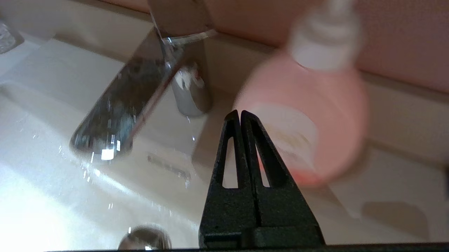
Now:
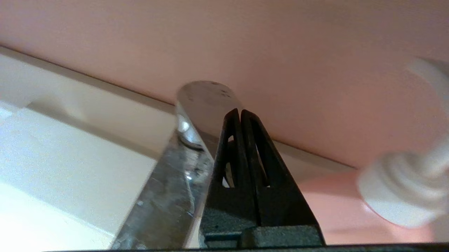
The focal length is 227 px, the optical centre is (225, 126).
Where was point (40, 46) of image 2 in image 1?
out of view
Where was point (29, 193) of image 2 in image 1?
[61, 100]
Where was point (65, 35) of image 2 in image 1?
out of view
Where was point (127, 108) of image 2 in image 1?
[126, 24]
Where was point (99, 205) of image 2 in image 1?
hidden
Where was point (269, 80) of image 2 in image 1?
out of view
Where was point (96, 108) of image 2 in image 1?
[104, 30]
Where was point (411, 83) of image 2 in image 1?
out of view
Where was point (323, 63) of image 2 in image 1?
out of view
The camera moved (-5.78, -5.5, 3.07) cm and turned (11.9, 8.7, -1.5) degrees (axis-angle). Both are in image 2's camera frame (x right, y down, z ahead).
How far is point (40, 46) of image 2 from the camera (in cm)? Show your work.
Same point in image 1: out of view, so can't triangulate
Depth by eye ≈ 26.8 cm
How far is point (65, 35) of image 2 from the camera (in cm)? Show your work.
Same point in image 1: out of view, so can't triangulate
Depth by eye ≈ 24.0 cm
